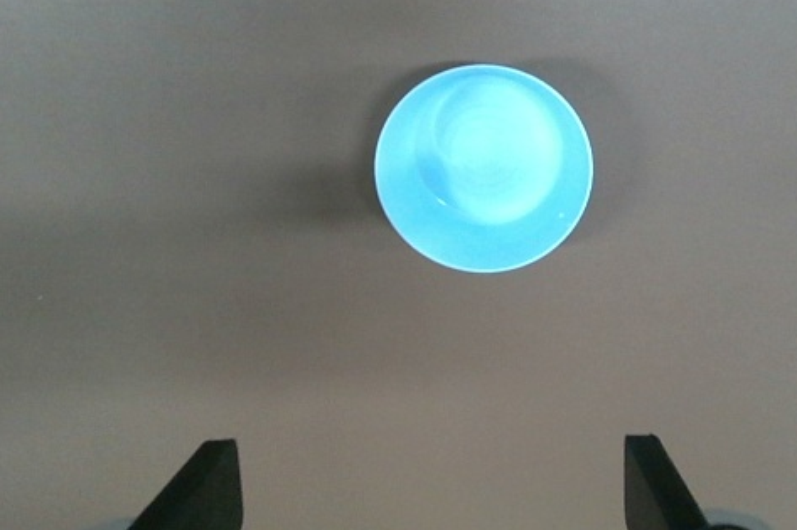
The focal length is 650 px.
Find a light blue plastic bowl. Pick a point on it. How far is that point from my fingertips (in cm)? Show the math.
Where the fingertips would meet: pixel (433, 448), depth ≈ 16.4 cm
Light blue plastic bowl: pixel (484, 165), depth ≈ 39.1 cm
Forward = object depth − fingertip depth = 39.1 − 16.4 = 22.7 cm
Right of the fingertips ≈ 1.6 cm
Down from the fingertips ≈ -8.7 cm
Straight-line distance = √(forward² + right² + down²) = √(22.7² + 1.6² + (-8.7)²) = 24.4 cm
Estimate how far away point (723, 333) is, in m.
0.430
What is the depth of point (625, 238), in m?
0.410
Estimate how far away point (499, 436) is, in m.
0.470
